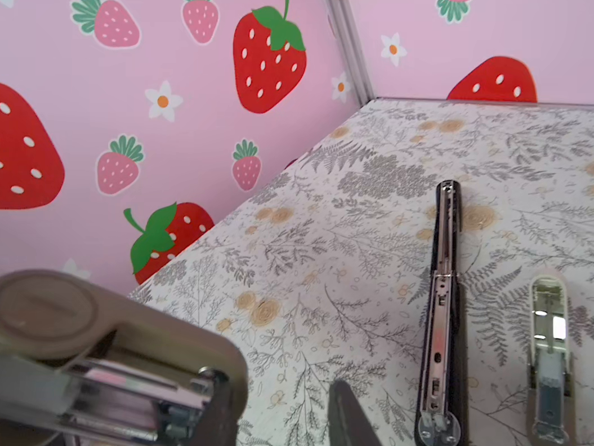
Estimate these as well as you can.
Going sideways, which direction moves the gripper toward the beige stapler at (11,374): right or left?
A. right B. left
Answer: B
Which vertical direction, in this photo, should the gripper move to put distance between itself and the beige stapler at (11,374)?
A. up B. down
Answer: B
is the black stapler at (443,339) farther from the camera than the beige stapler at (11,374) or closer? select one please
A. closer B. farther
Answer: B
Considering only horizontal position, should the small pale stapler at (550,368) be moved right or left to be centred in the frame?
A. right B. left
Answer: B
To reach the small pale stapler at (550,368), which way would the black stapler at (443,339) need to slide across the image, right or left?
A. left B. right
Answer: B
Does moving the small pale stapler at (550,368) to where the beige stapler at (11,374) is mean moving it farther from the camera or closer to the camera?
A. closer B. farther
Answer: A
